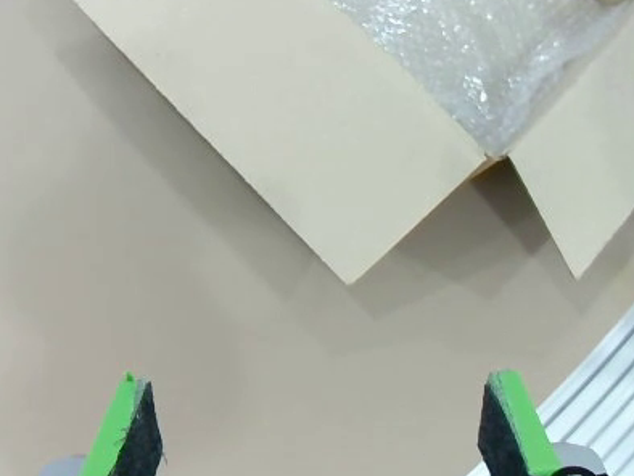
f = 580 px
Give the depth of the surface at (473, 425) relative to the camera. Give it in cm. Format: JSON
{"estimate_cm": 44.4}
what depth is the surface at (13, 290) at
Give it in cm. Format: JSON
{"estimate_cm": 42.7}
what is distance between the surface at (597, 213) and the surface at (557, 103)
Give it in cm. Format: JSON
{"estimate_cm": 9.3}
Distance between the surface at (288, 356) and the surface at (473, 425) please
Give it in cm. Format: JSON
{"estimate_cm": 16.0}
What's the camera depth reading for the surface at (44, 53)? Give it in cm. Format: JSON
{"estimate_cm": 45.0}
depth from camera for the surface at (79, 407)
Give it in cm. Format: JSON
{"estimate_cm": 42.1}
